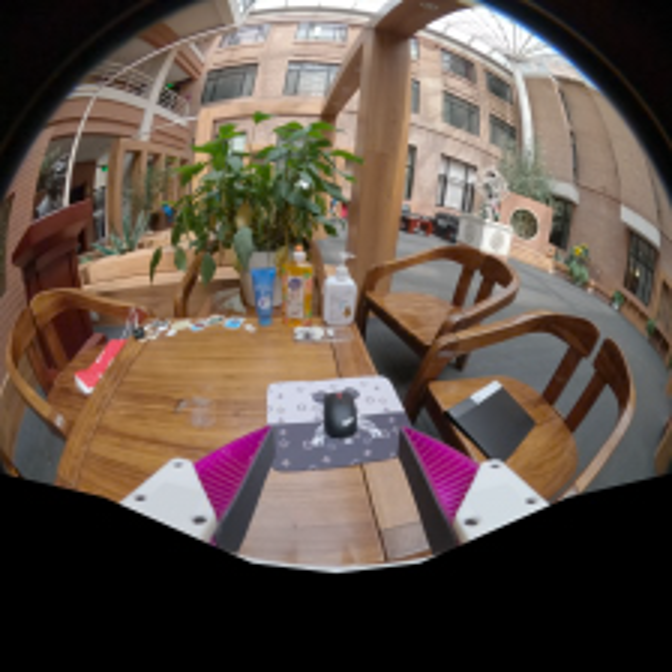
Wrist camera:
When the surface at [358, 499] and the surface at [538, 277] are compared by camera distance, the farther is the surface at [538, 277].
Looking through the camera, the surface at [493, 430] is about 0.617 m away.
The front-to-back separation from the surface at [217, 421] back to the surface at [526, 373] is 1.111 m.
Taking depth into account, the surface at [526, 373] and the surface at [217, 421] are 1.953 m apart.
